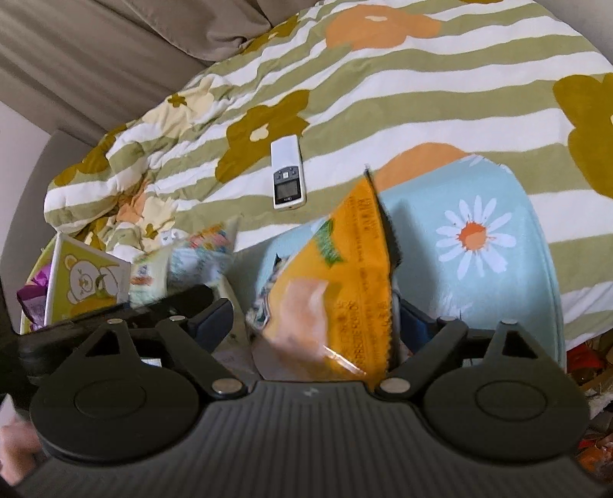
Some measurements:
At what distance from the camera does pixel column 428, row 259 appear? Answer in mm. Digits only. 172
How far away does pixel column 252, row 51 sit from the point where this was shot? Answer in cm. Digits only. 78.7
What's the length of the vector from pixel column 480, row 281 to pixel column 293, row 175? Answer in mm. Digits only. 398
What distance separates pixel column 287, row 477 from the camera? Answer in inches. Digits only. 1.3
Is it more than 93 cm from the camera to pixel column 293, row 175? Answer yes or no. no
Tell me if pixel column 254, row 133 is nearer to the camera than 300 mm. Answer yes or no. no
